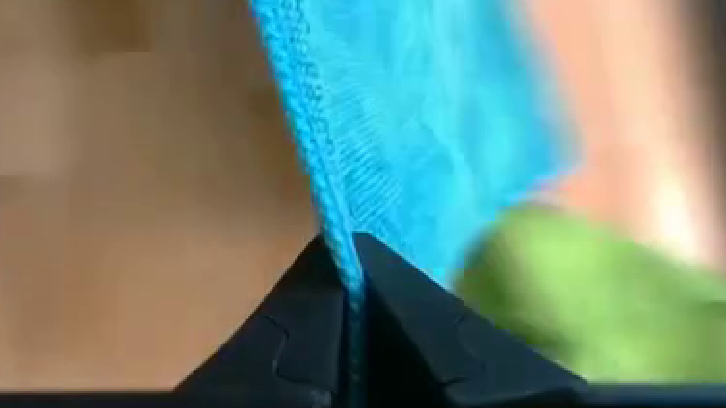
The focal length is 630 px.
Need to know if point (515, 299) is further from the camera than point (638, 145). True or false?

false

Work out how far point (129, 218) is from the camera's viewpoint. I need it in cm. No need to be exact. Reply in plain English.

Measured from the camera, point (129, 218) is 26 cm away.

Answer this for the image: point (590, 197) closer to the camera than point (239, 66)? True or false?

false

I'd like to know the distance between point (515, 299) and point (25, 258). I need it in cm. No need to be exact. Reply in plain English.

A string stretched from point (515, 299) to point (25, 258) would measure 21 cm.

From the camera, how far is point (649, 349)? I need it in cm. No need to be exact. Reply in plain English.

Point (649, 349) appears at a camera distance of 33 cm.

